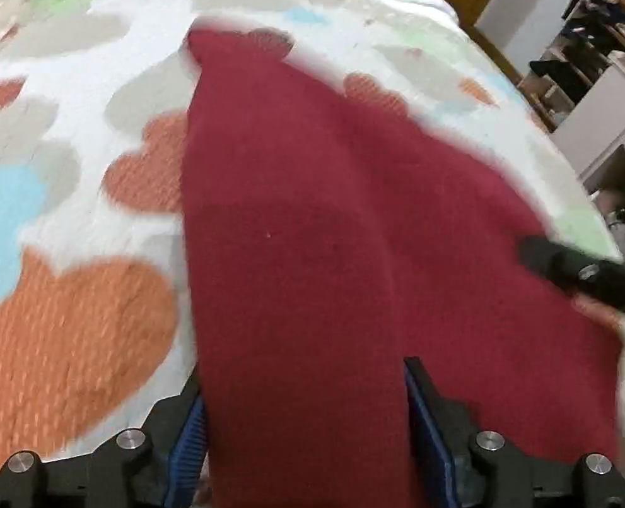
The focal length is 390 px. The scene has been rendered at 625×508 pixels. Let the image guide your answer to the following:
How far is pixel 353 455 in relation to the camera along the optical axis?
94 mm

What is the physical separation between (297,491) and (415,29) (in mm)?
586

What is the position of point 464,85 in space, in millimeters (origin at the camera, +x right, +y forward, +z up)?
(181, 411, 204)

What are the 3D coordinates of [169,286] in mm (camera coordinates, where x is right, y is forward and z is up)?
(-62, 160, -13)

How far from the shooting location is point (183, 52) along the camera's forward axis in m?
0.275

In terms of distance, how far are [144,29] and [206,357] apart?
313 mm

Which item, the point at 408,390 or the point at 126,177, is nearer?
the point at 408,390

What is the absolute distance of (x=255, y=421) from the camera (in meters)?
0.098

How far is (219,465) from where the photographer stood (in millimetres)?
94

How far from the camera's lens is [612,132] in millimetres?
1219

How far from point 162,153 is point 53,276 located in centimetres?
9.5

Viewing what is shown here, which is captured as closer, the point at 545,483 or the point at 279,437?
the point at 545,483

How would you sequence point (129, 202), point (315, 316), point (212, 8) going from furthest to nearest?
1. point (212, 8)
2. point (129, 202)
3. point (315, 316)

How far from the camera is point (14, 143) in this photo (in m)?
0.175

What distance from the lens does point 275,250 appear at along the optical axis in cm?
12.6

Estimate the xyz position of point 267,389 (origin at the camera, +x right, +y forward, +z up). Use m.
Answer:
(-0.012, 0.102, -0.037)

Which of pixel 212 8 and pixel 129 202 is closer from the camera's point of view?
pixel 129 202

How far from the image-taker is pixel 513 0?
2.282 meters

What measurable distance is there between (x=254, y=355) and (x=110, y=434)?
0.225 feet

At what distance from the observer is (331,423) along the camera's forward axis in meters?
0.098

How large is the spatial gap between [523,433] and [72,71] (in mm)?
350

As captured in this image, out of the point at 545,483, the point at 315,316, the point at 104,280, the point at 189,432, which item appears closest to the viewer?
the point at 545,483

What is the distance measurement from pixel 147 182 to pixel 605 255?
42.0 centimetres
